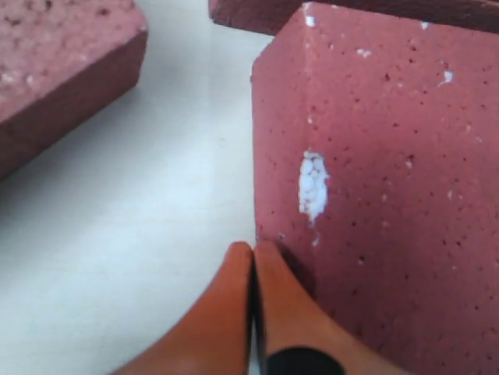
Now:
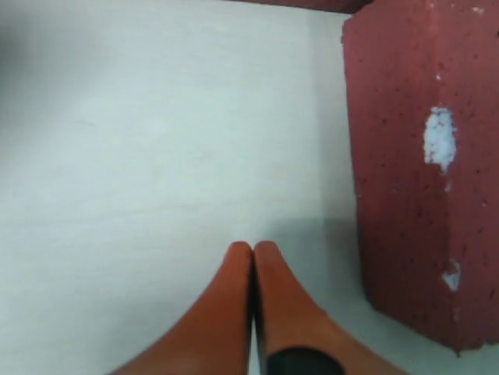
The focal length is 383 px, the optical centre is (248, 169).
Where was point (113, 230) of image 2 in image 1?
[229, 229]
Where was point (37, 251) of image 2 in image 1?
[166, 241]
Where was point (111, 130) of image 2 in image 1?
[234, 141]
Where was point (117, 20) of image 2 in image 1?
[247, 49]
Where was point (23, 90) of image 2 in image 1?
[169, 100]
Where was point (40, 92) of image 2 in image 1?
[182, 103]
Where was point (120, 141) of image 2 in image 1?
[240, 150]
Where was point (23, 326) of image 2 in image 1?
[148, 309]
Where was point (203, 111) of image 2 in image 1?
hidden
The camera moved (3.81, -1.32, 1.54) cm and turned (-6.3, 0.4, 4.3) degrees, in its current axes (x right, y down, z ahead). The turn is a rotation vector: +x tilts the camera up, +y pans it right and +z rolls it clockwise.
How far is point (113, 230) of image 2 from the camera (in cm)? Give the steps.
Same point in image 1: (229, 229)
Lens distortion: small
Without the rotation = (229, 229) rotated by (6.3, -0.4, -4.3) degrees = (229, 188)
Disparity in x = 229 - 113 = 116 px
Pixels from centre = 229 - 248 = -19 px
Depth = (focal length * move right - pixels from centre * move ahead) / disparity = (383 * 3.81 - (-19) * 1.54) / 116 = (1459.23 - (-29.26)) / 116 = 1488.49 / 116 = 12.8 cm
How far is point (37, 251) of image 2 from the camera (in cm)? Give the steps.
Same point in image 1: (166, 241)
Lens distortion: small
Without the rotation = (166, 241) rotated by (6.3, -0.4, -4.3) degrees = (168, 204)
Disparity in x = 168 - 37 = 131 px
Pixels from centre = 168 - 248 = -80 px
Depth = (focal length * move right - pixels from centre * move ahead) / disparity = (383 * 3.81 - (-80) * 1.54) / 131 = (1459.23 - (-123.2)) / 131 = 1582.43 / 131 = 12.1 cm
